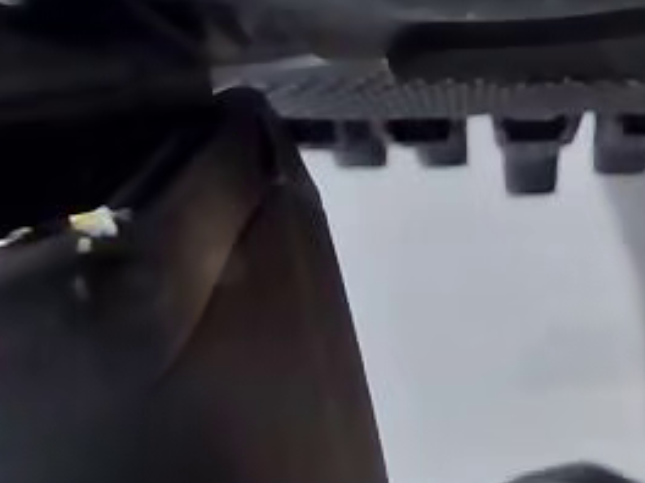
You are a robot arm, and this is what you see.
| point-to-point distance the surface at [108, 479]–the surface at [8, 18] (millimetres) | 44 |
| the surface at [235, 447] distance from the surface at [32, 3] (millimetres) | 46 |
| distance the surface at [250, 293] to the surface at [419, 32] (millimetres) | 29 |
| estimated depth of the surface at [250, 293] (millimetres) | 68 |
